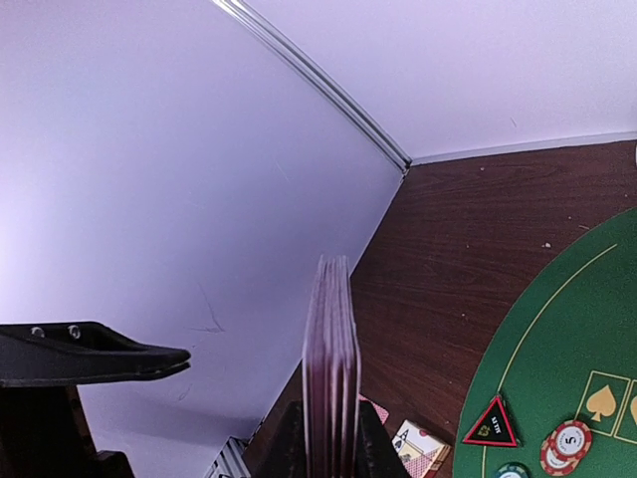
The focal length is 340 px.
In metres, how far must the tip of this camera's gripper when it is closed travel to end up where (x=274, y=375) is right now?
0.61

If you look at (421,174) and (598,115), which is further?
(421,174)

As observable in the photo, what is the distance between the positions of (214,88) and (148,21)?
192mm

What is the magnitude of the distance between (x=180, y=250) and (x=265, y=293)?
7.03 inches

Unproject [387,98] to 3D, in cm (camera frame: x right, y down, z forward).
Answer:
(12.6, -27.2, 61.9)

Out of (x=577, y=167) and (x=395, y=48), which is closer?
(x=577, y=167)

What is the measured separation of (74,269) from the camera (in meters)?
0.46

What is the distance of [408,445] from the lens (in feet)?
1.07

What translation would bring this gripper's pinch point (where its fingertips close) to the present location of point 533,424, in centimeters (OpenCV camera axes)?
(20.6, 13.1, 16.0)

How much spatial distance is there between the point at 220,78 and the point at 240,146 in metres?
0.14

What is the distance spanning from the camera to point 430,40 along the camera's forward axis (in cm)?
43.8

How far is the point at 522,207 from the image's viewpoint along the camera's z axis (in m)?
0.42

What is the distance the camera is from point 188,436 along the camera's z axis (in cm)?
56.6

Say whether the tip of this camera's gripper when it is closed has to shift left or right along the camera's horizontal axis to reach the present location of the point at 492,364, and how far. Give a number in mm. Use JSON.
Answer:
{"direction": "right", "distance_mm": 189}

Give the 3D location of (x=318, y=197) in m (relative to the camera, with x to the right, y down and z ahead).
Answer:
(-0.011, -0.078, 0.674)

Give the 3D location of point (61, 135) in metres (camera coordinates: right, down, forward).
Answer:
(-0.436, -0.168, 0.428)

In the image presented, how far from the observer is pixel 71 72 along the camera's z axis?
0.42m

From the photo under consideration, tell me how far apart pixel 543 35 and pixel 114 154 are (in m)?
0.66

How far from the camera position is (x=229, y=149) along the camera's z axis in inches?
22.85

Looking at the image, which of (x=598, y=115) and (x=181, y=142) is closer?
(x=598, y=115)

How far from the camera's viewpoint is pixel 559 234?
35.2cm

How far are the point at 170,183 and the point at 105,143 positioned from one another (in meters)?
0.14

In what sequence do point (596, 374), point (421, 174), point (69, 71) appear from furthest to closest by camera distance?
point (421, 174) → point (69, 71) → point (596, 374)

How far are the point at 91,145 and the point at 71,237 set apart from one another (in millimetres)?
156

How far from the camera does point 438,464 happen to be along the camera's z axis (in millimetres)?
296

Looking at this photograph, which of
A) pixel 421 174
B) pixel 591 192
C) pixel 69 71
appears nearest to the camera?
pixel 591 192

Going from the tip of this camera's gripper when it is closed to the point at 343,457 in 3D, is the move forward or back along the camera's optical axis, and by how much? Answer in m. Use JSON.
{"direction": "back", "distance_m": 0.022}
